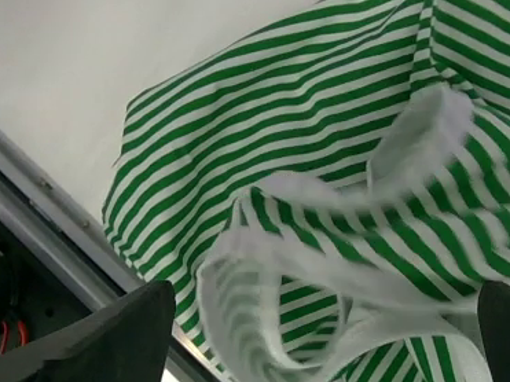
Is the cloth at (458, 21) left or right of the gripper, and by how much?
Just about 6.5 cm right.
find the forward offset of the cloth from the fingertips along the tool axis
I'd say 16.7 cm.
